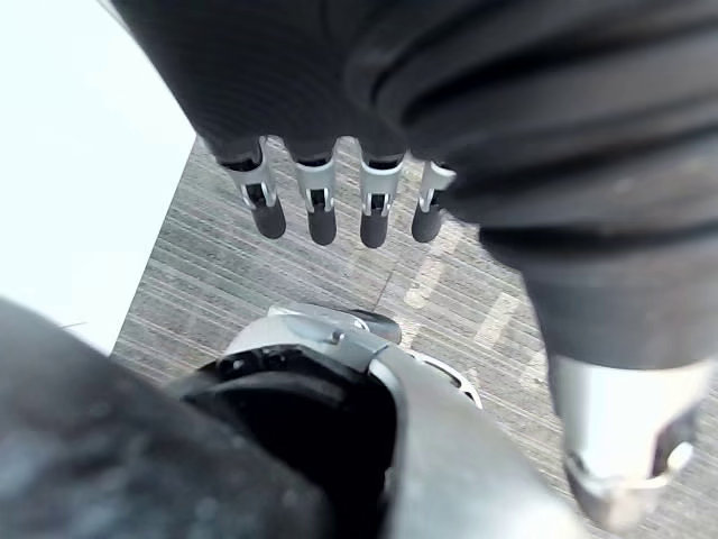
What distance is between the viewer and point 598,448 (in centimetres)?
9.1

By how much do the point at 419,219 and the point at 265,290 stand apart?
1.676 feet

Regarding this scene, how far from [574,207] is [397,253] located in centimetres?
57.6

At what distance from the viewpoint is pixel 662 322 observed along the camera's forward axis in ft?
0.23

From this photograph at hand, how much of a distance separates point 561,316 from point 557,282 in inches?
0.44

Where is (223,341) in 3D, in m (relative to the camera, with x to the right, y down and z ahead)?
(-0.280, 0.126, 0.649)

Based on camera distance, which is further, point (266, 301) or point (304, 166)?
point (266, 301)

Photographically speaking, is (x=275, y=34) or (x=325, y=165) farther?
(x=325, y=165)

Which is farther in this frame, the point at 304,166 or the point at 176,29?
the point at 304,166

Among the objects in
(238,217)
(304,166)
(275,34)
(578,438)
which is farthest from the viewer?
(238,217)

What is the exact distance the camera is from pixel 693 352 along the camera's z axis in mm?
77

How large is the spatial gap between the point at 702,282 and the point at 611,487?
60 millimetres

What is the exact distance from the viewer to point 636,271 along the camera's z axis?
0.211 ft

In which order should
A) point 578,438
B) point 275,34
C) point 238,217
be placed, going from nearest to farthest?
point 275,34 < point 578,438 < point 238,217

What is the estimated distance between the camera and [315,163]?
5.56 inches

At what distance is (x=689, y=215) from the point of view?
0.06m

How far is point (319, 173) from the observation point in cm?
15.1

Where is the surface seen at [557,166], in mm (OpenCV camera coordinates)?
(35, -20, 63)

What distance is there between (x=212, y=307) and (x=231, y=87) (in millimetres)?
639

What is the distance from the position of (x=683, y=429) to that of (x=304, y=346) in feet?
0.39

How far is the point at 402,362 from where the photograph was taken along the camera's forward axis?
0.12m

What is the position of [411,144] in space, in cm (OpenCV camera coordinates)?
(0.9, -2.9, 7.5)

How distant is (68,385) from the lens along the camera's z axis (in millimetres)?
51
